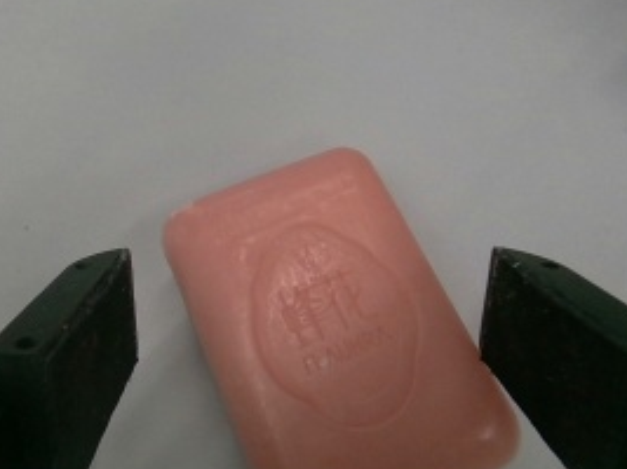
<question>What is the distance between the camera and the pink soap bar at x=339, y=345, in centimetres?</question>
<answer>10.2</answer>
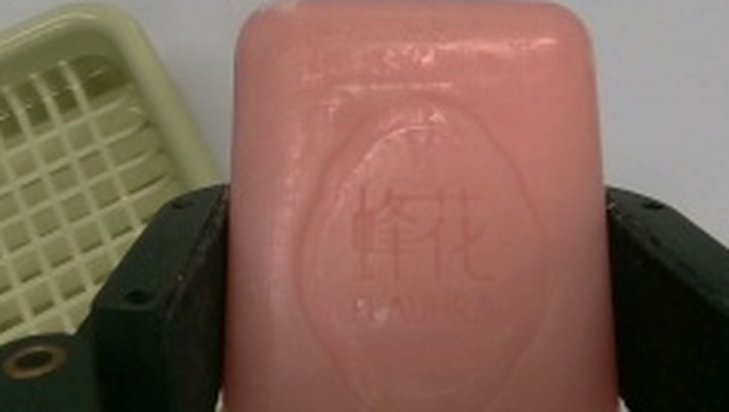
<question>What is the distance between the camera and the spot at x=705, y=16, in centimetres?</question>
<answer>22.2</answer>
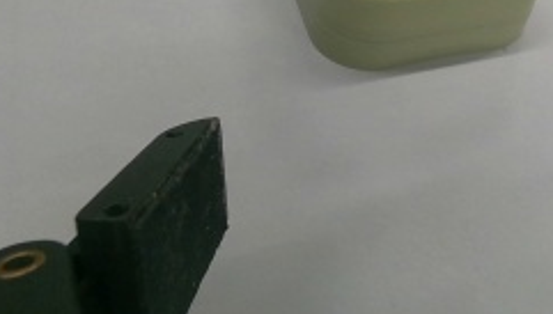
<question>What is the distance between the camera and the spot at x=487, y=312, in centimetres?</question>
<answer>12.8</answer>
